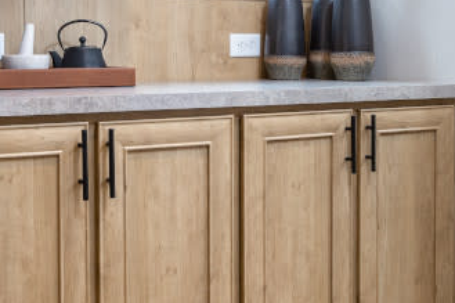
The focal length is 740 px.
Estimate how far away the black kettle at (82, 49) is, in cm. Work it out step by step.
Endpoints: (50, 53), (103, 53)
True size ≈ 15.3 cm
Size in pixels = 103 − 50 = 53 px
Depth = focal length × true size ÷ size in pixels = 740 × 15.3 ÷ 53 = 213.6 cm
